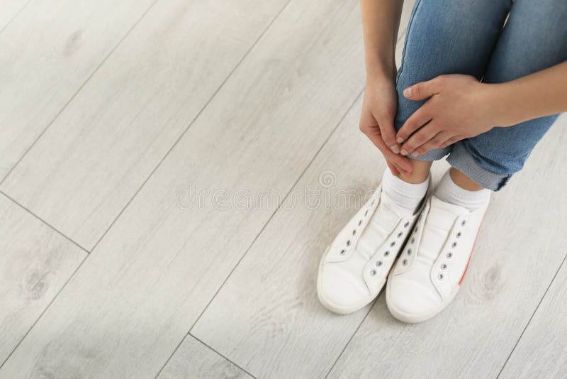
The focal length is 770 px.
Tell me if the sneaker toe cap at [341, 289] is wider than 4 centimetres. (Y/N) Y
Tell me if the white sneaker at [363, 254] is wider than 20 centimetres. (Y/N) N
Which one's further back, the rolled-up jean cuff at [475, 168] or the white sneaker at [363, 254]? The white sneaker
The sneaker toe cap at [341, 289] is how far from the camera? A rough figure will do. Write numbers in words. One hundred eleven centimetres
